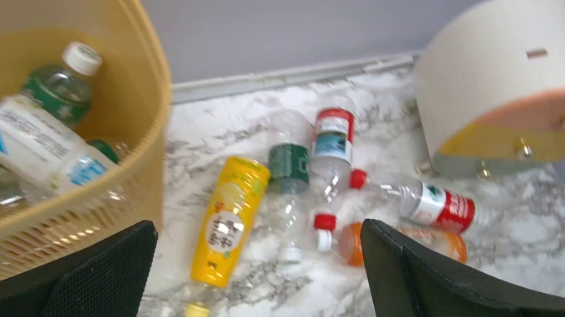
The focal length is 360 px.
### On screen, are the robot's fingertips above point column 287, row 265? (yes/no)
Yes.

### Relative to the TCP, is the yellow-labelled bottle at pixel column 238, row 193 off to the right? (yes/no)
No.

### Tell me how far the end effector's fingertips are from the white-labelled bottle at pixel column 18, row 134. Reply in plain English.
0.291 m from the fingertips.

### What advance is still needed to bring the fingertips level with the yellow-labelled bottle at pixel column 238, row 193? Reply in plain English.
I'd say 0.208 m.

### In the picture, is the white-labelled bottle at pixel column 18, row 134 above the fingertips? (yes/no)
Yes.

